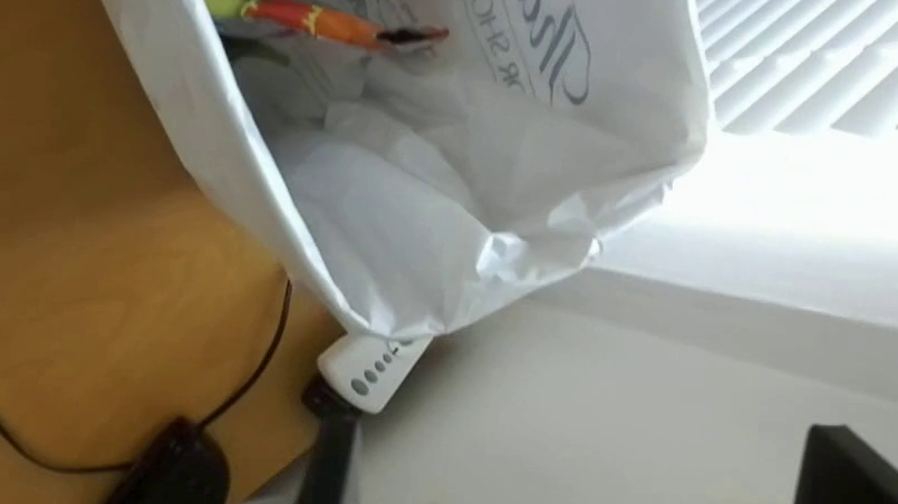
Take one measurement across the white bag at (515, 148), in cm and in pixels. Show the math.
True size: about 24.0 cm
Edges: (175, 148), (703, 148)
Apparent size = 703 - 175 = 528 px
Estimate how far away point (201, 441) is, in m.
0.591
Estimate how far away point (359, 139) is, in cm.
45.5
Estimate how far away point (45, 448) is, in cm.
55.4
